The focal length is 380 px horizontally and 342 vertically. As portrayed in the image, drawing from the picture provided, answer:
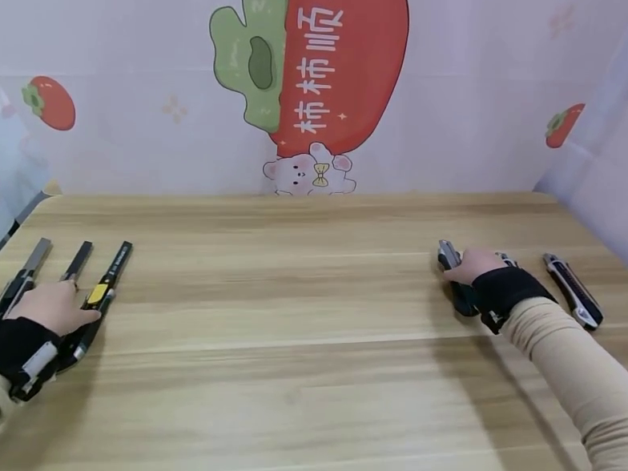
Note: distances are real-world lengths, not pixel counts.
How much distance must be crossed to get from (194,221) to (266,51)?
331 millimetres

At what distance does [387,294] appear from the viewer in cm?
55.5

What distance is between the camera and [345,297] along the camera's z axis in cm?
54.8

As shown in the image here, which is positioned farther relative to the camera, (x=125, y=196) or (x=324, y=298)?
(x=125, y=196)

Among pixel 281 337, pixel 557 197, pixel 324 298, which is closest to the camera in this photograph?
pixel 281 337

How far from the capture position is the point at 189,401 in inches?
16.17

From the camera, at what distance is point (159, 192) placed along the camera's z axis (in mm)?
691

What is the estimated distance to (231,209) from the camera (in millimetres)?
699

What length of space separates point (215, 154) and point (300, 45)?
240 mm

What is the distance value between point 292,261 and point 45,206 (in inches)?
17.76

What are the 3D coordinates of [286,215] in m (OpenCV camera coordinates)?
(-0.051, -0.042, 0.690)

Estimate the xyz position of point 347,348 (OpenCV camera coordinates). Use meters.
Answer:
(0.041, 0.157, 0.477)

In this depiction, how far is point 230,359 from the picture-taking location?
1.486 ft

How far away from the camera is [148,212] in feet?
2.191

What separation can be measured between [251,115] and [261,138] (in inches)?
1.83

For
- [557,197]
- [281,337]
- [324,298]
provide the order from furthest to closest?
[557,197] > [324,298] > [281,337]

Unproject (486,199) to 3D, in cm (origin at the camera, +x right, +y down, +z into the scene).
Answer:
(33.6, -7.7, 73.4)

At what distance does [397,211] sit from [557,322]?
14.39 inches

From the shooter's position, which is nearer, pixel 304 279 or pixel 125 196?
pixel 304 279

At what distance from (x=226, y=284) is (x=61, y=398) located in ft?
0.766

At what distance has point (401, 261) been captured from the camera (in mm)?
607

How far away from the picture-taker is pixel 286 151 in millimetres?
672

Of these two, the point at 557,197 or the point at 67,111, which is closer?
the point at 67,111
